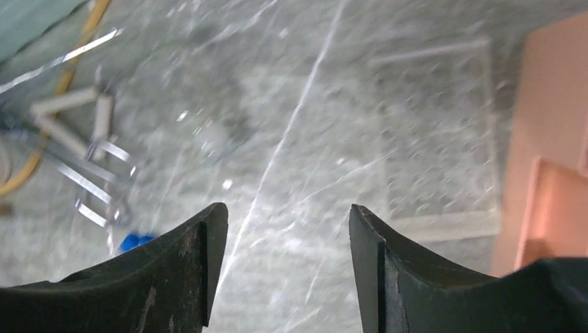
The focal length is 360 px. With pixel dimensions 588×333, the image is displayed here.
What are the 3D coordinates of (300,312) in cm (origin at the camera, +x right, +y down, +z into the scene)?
(0.6, 13.1, 31.8)

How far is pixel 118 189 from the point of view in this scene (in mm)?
325

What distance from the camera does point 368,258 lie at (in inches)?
4.08

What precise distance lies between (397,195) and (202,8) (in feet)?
0.698

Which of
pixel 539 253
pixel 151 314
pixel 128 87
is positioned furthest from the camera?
pixel 128 87

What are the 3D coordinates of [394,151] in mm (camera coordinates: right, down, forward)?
(78, -12, 274)

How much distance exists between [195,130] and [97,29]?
11.7 centimetres

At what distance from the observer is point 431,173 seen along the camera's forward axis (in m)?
0.272

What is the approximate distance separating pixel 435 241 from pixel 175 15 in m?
0.276

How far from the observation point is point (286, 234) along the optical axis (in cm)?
30.5

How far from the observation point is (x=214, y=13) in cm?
27.8

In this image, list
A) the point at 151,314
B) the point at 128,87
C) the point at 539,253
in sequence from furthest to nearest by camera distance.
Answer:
the point at 128,87 > the point at 539,253 > the point at 151,314

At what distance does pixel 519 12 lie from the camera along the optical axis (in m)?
0.240

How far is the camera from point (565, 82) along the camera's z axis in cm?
19.1

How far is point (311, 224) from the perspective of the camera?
29.9cm

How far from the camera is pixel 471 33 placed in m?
0.248

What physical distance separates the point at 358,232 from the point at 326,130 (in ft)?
0.547

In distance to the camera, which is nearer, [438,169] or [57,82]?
[438,169]

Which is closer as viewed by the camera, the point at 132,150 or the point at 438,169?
the point at 438,169

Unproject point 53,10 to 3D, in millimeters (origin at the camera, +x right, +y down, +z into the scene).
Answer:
(-186, -121, 276)

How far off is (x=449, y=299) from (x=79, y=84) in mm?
346

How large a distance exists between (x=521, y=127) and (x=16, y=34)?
1.267ft

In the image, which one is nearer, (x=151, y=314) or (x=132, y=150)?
(x=151, y=314)
